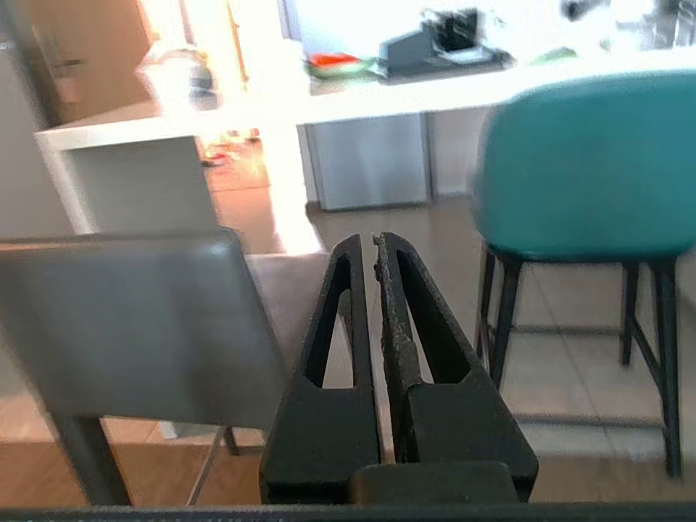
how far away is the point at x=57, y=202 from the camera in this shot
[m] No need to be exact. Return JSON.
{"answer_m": 2.20}
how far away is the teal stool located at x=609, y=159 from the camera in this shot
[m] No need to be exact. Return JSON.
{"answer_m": 0.71}
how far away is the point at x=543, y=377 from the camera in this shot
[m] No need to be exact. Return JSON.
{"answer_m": 1.34}
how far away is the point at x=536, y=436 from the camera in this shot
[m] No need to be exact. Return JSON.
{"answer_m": 1.16}
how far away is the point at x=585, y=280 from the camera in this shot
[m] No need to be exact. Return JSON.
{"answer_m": 1.75}
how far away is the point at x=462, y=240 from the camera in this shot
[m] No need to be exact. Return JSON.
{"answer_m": 2.18}
